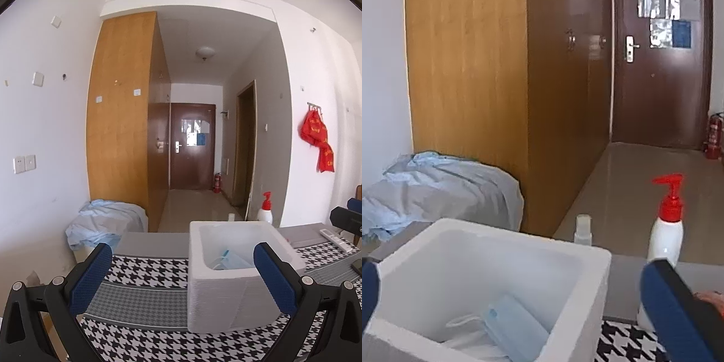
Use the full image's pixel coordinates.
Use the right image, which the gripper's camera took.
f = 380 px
Depth to the white foam box located at (483, 349), please. [m] Digits only.
Answer: 0.35
Depth to the spot at pixel (543, 12), please. [m] Digits only.
Answer: 1.53
Depth to the spot at pixel (712, 190), please. [m] Digits only.
Answer: 2.74
Depth to the spot at pixel (693, 125), please. [m] Digits only.
Answer: 3.63
